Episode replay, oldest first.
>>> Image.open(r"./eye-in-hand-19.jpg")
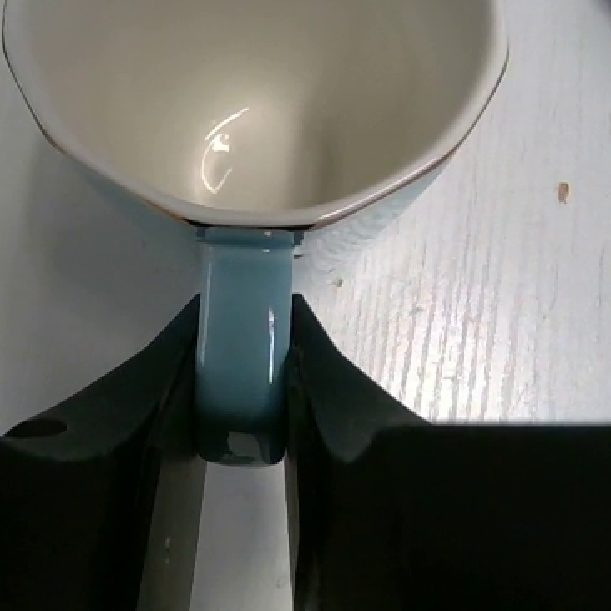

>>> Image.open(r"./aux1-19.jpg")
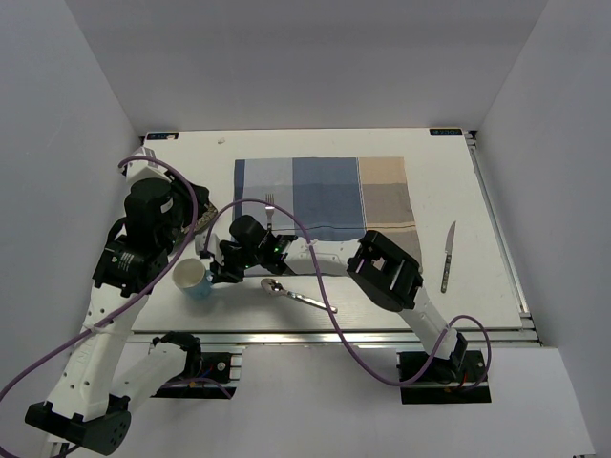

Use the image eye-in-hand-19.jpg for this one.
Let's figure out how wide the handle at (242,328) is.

15 mm

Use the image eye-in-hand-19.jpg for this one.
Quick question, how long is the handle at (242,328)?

38 mm

